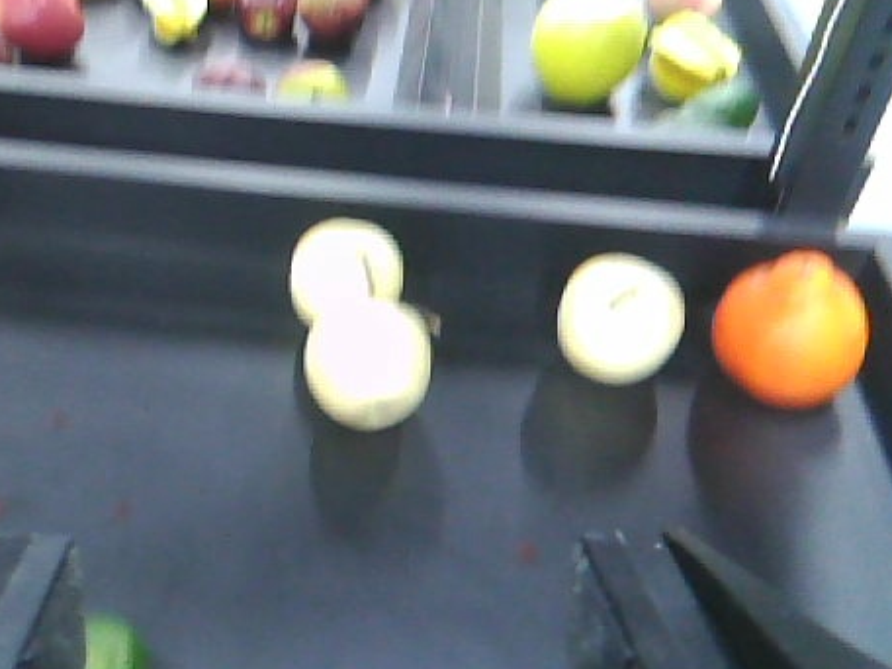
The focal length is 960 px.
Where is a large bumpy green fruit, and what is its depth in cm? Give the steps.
Pixel: (587, 44)
Edges: (532, 36), (642, 50)
Apparent size = √((642 − 532)² + (50 − 36)²) = 111 px
Actual size ≈ 10.5 cm
Depth = focal length × actual size ÷ apparent size = 960 × 10.5 ÷ 111 = 90.8 cm
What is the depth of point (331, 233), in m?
0.692
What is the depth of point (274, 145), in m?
0.838
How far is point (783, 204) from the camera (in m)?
0.727
